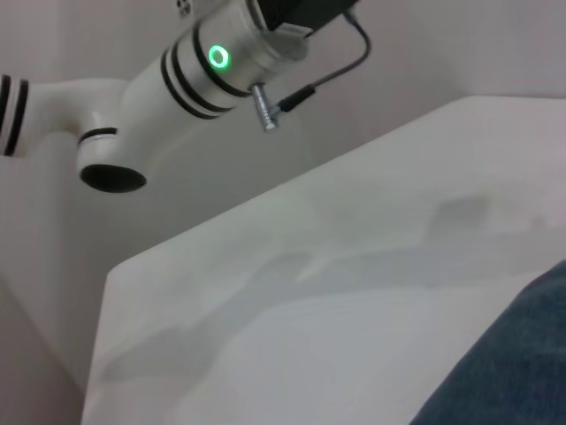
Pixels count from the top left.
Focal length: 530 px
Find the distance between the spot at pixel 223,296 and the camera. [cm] 51.4 cm or so.
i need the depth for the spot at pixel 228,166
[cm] The camera is 107.3 cm from the spot at pixel 228,166.
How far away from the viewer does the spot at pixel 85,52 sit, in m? Roughly 0.879 m.
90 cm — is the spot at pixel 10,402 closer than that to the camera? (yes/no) No.
